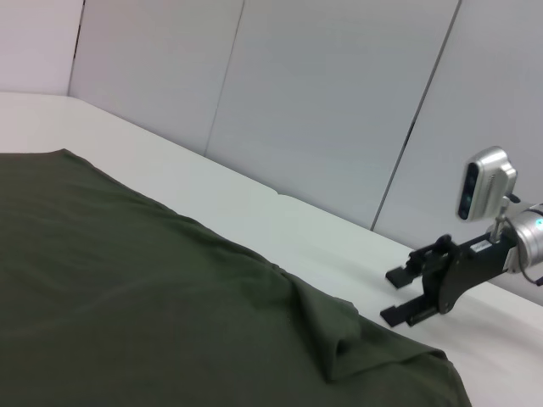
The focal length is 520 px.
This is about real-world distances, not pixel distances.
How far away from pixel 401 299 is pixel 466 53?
39.6cm

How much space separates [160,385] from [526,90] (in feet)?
2.180

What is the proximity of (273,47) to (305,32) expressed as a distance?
0.209 ft

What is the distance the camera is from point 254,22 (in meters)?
0.937

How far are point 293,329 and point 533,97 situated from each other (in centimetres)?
52.2

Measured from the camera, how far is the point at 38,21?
3.323ft

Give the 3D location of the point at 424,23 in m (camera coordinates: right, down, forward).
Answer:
(0.245, -0.284, 0.806)

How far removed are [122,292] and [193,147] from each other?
60.0 centimetres

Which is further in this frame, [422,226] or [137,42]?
[137,42]

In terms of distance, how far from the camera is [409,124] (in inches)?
33.06

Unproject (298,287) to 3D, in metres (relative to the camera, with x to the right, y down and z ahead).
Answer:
(0.035, 0.088, 0.560)

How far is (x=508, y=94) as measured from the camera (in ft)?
2.525

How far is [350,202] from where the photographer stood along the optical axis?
0.905 meters

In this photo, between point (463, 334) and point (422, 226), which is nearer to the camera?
point (463, 334)

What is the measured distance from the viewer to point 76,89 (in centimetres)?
113.3

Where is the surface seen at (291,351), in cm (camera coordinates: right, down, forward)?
(2.3, 12.9, 46.2)

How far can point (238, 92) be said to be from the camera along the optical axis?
3.196 ft

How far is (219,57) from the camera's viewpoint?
3.222 ft

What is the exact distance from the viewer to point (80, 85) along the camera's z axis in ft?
3.699

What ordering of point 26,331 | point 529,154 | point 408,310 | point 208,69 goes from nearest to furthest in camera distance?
point 26,331 → point 408,310 → point 529,154 → point 208,69

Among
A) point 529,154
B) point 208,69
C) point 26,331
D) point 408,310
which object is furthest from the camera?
point 208,69

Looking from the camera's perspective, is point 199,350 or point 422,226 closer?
point 199,350

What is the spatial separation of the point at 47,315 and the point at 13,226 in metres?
0.160
